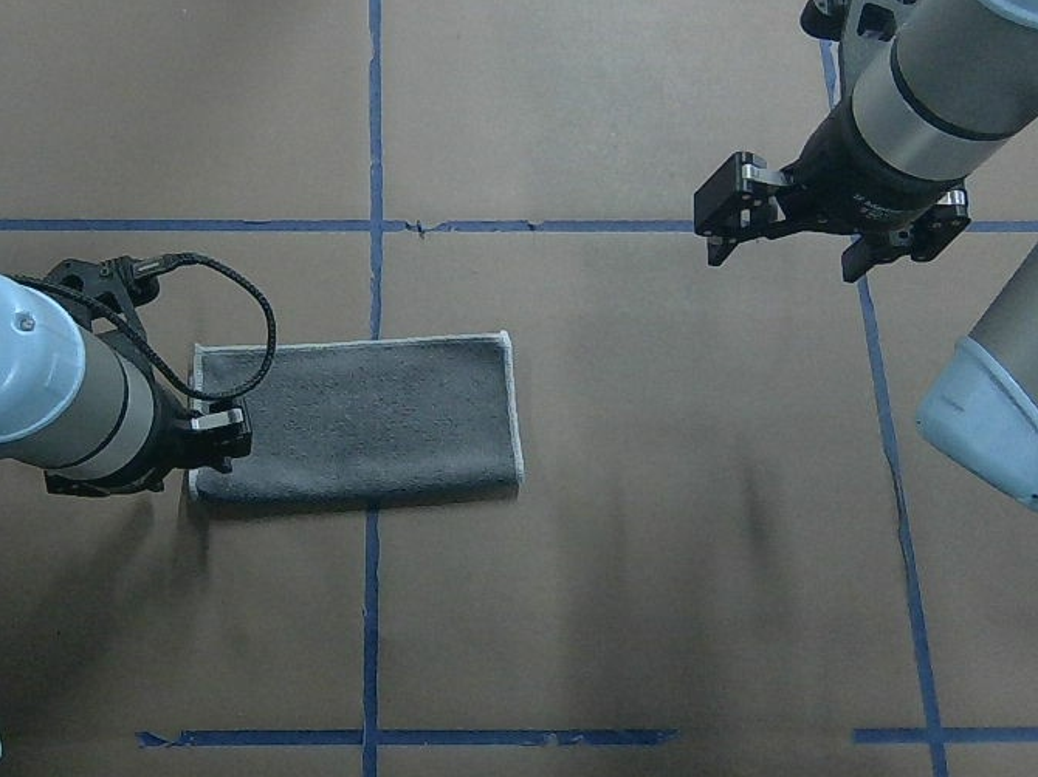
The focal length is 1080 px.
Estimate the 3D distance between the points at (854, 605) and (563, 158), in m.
0.422
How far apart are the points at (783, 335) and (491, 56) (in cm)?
34.8
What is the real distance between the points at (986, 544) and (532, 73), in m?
0.523
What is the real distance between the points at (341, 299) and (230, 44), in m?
0.268
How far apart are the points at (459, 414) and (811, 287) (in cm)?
31.1
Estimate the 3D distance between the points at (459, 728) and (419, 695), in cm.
3.6
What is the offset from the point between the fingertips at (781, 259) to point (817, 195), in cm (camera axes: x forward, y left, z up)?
-11.8, 2.2, 2.5
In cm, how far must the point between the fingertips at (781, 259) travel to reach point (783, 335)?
15.9
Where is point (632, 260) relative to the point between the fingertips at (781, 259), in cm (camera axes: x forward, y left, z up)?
16.8, 6.3, 1.4
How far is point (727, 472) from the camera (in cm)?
82.6
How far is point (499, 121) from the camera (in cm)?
93.4
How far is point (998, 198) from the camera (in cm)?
90.6
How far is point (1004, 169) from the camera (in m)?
0.926
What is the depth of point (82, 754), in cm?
75.0
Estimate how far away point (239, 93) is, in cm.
93.9
